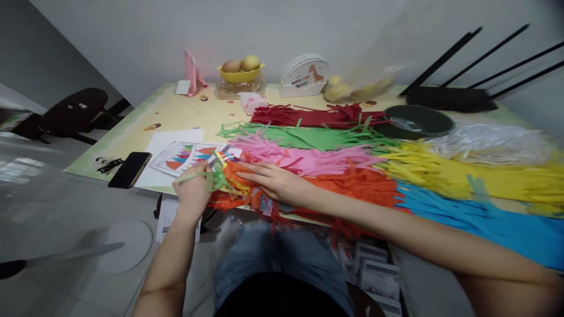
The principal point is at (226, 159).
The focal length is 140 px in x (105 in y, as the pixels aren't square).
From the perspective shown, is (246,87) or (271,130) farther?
(246,87)

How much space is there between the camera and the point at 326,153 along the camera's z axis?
1.373ft

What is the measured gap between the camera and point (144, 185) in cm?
43.0

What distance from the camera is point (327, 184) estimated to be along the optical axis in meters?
0.368

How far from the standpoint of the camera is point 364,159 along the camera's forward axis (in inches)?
14.76

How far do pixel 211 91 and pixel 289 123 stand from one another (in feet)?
1.586

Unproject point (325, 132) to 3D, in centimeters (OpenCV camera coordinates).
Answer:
(34.0, -12.2, 48.2)

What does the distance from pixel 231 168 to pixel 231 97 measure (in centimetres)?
56.9

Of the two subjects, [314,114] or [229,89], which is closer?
[314,114]

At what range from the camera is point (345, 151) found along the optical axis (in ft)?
1.319

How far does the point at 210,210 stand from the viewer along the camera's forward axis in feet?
2.109

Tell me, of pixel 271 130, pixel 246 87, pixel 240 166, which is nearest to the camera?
pixel 240 166

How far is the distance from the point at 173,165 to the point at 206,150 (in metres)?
0.118

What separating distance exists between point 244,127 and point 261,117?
0.314 feet

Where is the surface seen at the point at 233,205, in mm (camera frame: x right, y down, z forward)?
(17, 157, 364)

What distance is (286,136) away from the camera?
482 mm

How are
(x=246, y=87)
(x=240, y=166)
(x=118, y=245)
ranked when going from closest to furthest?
(x=240, y=166)
(x=246, y=87)
(x=118, y=245)

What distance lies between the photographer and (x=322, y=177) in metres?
0.376

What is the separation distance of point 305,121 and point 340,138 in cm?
14.0

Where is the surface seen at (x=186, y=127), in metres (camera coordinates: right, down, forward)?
(-0.165, -0.177, 0.582)

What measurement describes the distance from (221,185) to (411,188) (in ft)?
1.594

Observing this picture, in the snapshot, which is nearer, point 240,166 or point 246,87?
point 240,166

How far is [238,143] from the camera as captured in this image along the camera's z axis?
0.479 metres
